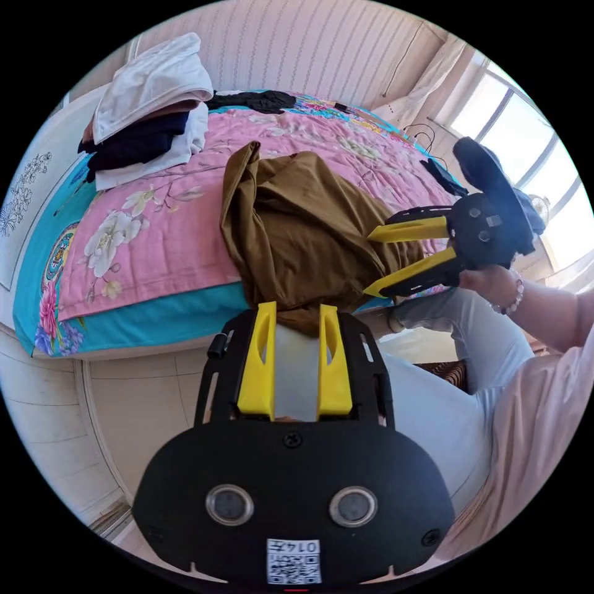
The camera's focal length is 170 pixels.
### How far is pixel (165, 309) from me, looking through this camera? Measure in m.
Roughly 0.206 m from the viewpoint.

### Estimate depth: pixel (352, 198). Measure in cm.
Estimated at 27.6 cm.

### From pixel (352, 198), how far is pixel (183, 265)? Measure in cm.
Looks like 29.8 cm.

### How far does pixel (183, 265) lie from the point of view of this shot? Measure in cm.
The camera is 20.0 cm from pixel (183, 265).

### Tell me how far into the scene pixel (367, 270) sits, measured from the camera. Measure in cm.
23.8 cm, roughly.

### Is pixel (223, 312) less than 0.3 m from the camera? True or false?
True

